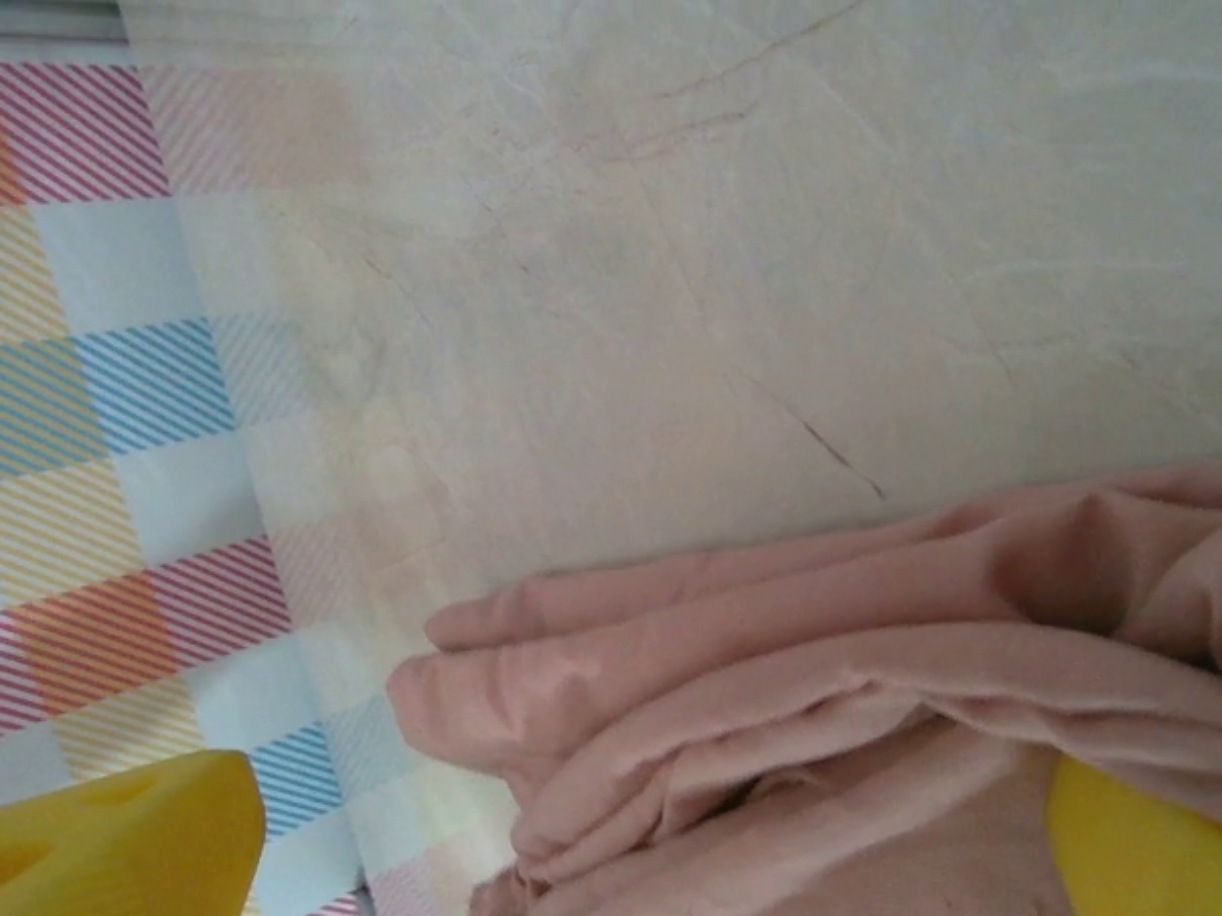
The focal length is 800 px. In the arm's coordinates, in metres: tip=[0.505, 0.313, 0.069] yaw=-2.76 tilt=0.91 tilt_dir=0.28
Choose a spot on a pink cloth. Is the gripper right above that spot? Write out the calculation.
Pink cloth: at (773, 754)
Where the gripper would land: (837, 683)
Offset right in the picture ≈ -0.010 m
Offset up in the picture ≈ -0.017 m
Picture right, in the arm's axes = (cos(yaw), sin(yaw)) = (cos(-2.76), sin(-2.76)) = (-0.928, -0.372)
Picture up, in the arm's axes = (-sin(yaw), cos(yaw)) = (0.372, -0.928)
Move = offset right * picture right + offset up * picture up = -0.010 * (-0.928, -0.372) + (-0.017) * (0.372, -0.928) = (0.003, 0.019) m
Target = tip + move = (0.505, 0.313) + (0.003, 0.019) = (0.508, 0.332) m
Distance to move = sqrt(0.003^2 + 0.019^2) = 0.019 m
Lined up (within 0.02 m)? 0.019 < 0.02, so yes
